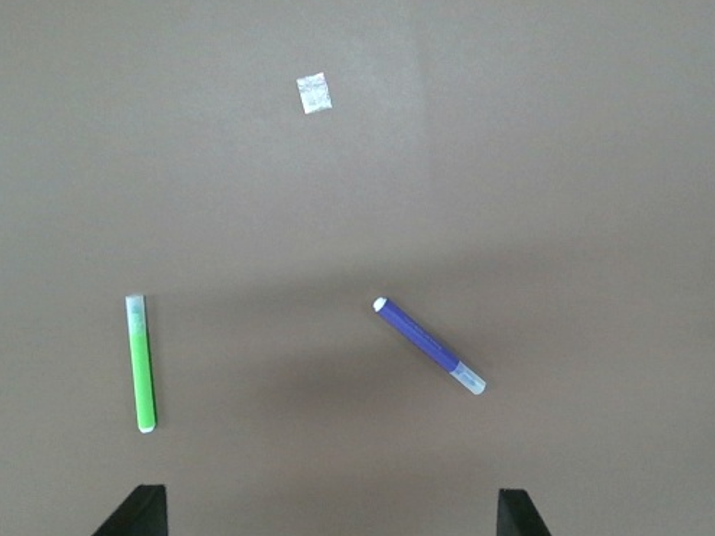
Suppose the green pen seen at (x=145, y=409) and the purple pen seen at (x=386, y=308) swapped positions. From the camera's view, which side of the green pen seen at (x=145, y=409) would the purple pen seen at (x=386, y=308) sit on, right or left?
left

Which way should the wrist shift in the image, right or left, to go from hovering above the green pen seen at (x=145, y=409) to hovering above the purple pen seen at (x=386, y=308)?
right

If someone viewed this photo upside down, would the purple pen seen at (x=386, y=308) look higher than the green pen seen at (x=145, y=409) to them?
no

